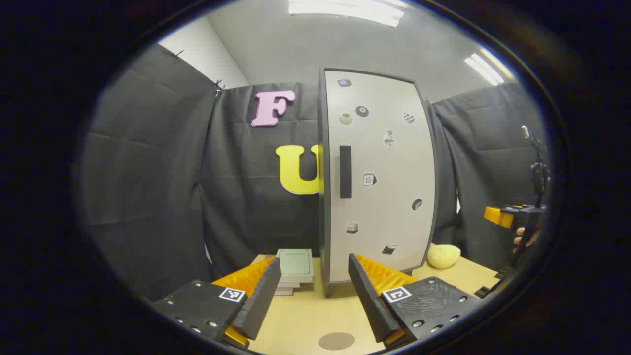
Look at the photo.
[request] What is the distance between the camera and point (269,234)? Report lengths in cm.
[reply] 87.7 cm, roughly.
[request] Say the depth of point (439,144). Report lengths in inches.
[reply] It's roughly 36.8 in from the lens.
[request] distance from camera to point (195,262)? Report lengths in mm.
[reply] Maybe 603 mm.
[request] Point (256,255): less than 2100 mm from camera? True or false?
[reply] true
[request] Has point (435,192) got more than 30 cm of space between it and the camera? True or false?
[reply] true
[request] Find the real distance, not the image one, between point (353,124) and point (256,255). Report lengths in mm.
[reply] It comes to 996 mm.
